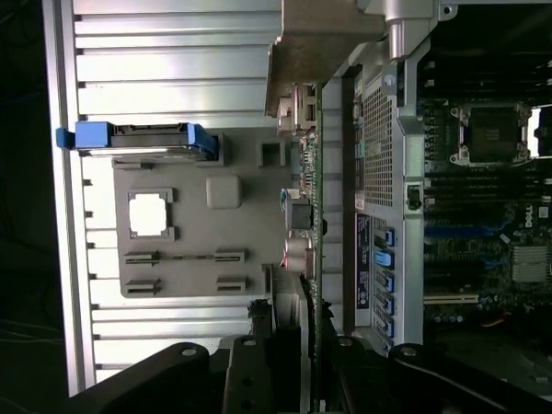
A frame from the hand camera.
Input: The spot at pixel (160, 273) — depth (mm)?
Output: 453 mm
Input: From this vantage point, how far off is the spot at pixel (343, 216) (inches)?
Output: 17.6 in
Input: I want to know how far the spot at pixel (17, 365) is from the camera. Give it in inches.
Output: 52.4 in
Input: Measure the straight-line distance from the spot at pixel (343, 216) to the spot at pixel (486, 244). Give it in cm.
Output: 18.0 cm
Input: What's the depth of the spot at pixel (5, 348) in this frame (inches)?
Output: 52.1 in
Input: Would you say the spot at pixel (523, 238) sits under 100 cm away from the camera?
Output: Yes
